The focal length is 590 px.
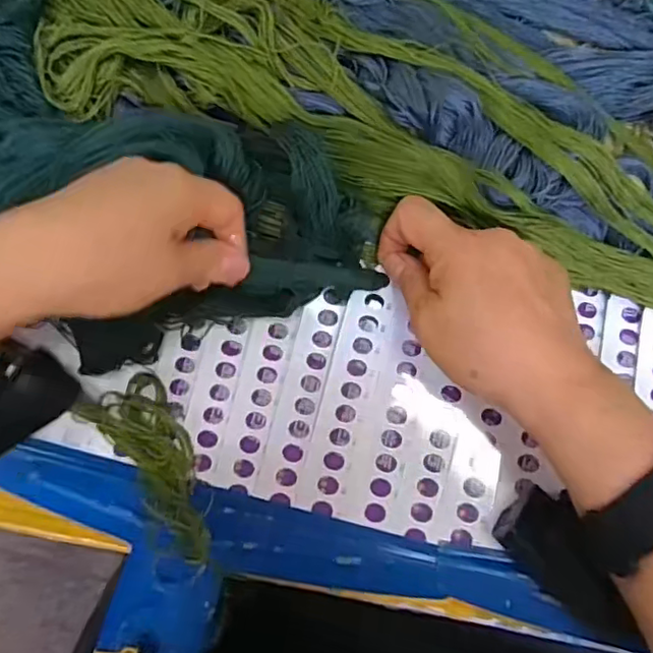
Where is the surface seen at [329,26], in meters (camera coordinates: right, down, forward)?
(0.001, -0.181, 0.339)

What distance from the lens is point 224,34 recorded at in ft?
1.082

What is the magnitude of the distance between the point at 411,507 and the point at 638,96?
0.874 feet

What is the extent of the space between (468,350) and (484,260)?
0.045 meters

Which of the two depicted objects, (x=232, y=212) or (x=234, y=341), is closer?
(x=232, y=212)

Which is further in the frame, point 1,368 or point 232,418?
point 232,418

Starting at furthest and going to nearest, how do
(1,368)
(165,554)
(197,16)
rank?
(165,554) → (197,16) → (1,368)

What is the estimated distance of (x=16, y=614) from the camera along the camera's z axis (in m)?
0.978

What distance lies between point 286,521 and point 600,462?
0.176 metres

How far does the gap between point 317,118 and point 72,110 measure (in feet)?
0.463

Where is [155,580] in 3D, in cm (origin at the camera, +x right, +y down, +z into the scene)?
(-8.9, 13.2, 34.8)

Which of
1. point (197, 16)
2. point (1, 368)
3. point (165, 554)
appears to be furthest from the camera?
point (165, 554)

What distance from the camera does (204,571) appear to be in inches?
13.71

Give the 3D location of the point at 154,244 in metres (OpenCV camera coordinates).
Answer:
(-0.080, -0.039, 0.282)

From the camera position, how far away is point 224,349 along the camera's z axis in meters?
0.374

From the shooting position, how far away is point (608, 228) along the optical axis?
1.108 ft

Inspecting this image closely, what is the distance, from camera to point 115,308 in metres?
0.277

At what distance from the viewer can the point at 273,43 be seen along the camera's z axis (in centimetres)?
32.1

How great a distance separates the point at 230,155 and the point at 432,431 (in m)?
0.194

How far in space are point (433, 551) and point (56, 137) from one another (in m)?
0.316

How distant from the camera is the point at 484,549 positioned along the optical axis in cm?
33.9

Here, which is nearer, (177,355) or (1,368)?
(1,368)

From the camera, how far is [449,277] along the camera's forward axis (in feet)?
0.961
